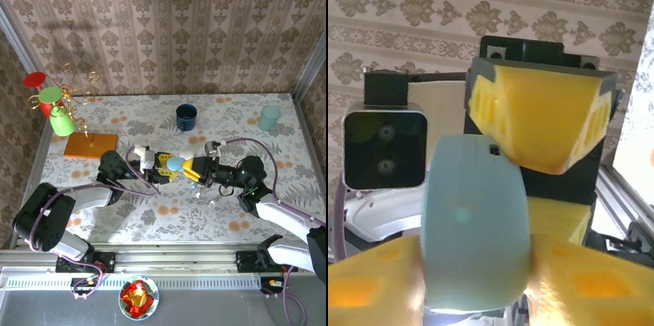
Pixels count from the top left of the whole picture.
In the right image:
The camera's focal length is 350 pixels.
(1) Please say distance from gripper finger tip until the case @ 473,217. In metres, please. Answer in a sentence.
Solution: Measured from the fingertips, the case @ 473,217 is 0.014m away.
